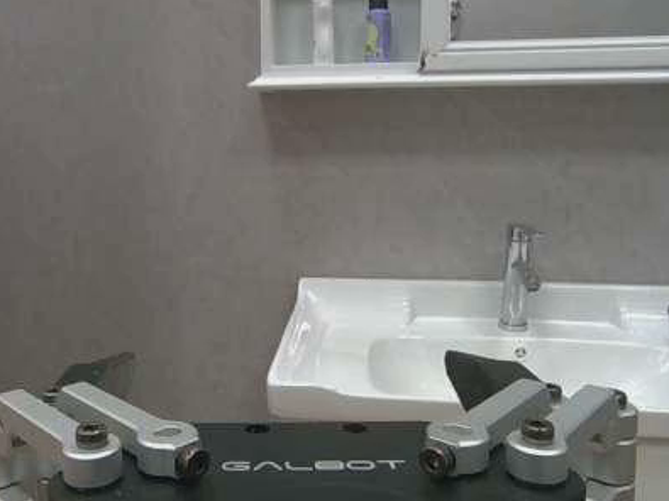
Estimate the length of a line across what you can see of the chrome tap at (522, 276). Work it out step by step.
Actual size ≈ 18.9 cm
Endpoints: (516, 330), (528, 225)
Size in pixels = √((528 - 516)² + (330 - 225)²) = 106 px
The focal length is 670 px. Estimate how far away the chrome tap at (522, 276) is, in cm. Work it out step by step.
Depth = focal length · actual size / size in pixels = 670 · 18.9 / 106 = 119.5 cm
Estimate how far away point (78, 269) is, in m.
1.356
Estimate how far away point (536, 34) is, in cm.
109.9
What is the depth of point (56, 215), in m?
1.346
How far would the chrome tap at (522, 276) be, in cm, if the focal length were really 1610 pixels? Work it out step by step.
Depth = focal length · actual size / size in pixels = 1610 · 18.9 / 106 = 287.1 cm
